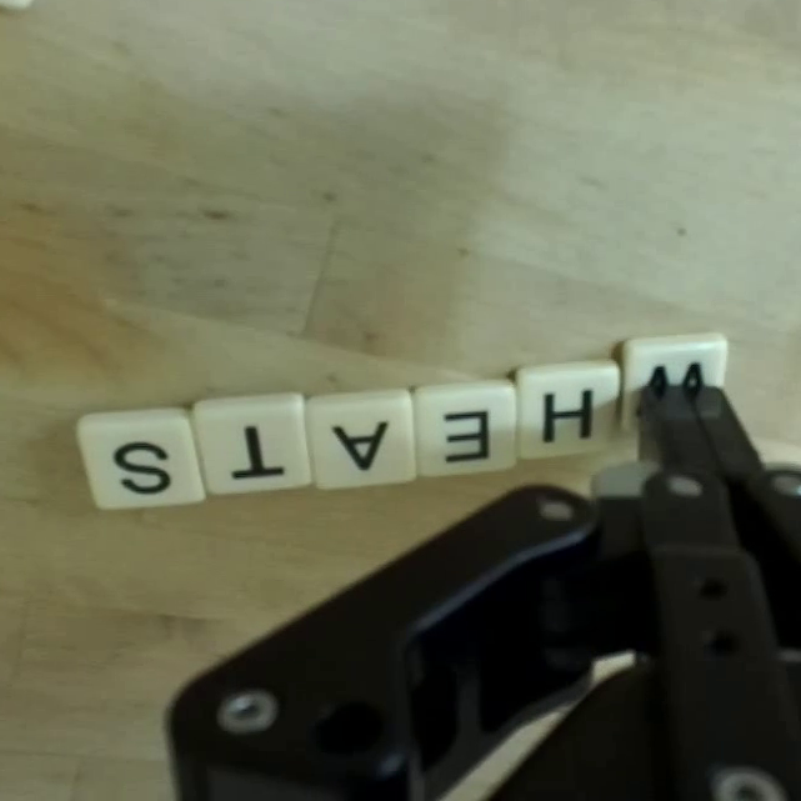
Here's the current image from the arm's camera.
The whitish block located at (141,465) width?
=> roughly 0.019 m
0.0085 m wide hole, the pale block located at (359,424) pass or not
=> no
Looking at this photo, what's the depth of the pale block located at (359,424)?
=> roughly 0.162 m
